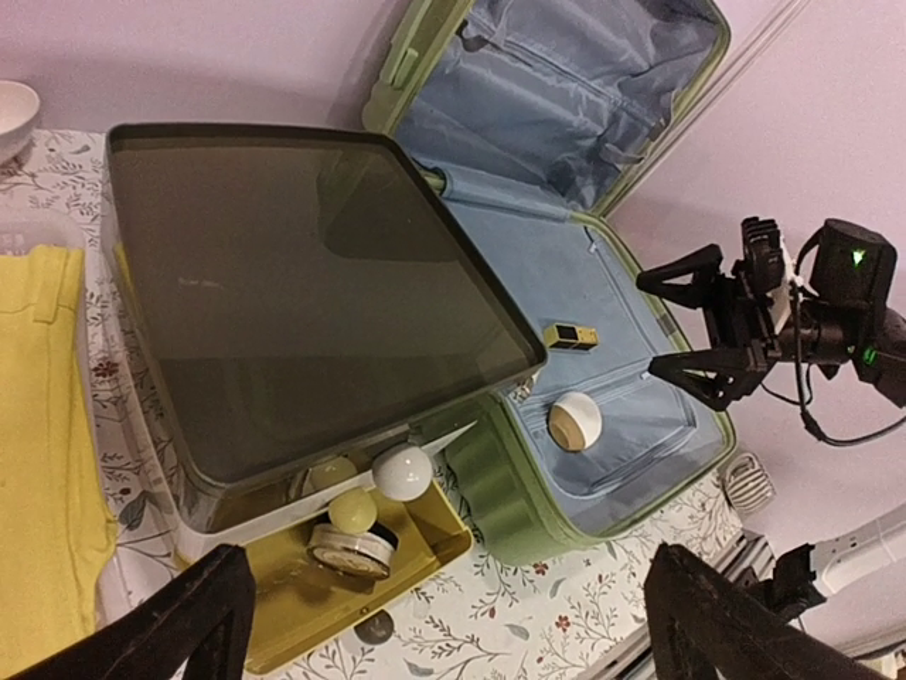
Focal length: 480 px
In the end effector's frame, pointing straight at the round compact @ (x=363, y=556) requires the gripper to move down.
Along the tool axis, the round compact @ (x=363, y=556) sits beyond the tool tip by 5.5 inches.
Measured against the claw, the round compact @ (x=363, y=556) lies left.
